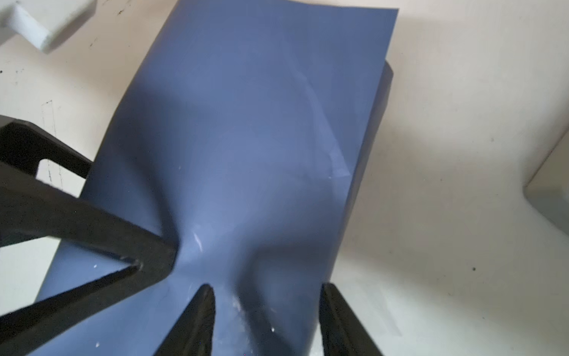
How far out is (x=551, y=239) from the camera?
164mm

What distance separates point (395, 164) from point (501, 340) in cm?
10.8

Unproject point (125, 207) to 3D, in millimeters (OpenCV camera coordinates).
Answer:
(-79, 14, 123)

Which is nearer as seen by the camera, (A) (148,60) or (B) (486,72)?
(A) (148,60)

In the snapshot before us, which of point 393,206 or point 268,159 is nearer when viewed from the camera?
point 268,159

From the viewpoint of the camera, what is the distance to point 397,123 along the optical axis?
0.600 ft

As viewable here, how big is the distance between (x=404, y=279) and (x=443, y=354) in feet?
0.135

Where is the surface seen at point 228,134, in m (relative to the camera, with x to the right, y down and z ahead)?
(-0.027, -0.020, 0.119)

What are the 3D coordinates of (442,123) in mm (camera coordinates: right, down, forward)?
(107, -35, 179)

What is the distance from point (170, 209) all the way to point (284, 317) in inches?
2.64

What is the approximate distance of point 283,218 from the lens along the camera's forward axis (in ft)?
0.369

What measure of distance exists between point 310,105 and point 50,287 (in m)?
0.142

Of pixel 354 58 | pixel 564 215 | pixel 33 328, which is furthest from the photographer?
pixel 564 215

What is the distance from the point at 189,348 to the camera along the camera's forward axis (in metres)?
0.070

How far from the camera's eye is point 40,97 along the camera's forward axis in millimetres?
231

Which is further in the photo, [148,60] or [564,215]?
[564,215]

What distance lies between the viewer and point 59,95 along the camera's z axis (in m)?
0.228

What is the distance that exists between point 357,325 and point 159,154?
10.6 centimetres

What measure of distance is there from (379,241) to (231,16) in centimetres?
15.7

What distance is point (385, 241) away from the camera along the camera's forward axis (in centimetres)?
17.6

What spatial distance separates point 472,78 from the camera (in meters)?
0.180

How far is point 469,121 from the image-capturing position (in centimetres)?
17.7

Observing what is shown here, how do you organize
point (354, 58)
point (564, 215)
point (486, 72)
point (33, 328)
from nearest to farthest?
point (33, 328) < point (354, 58) < point (564, 215) < point (486, 72)
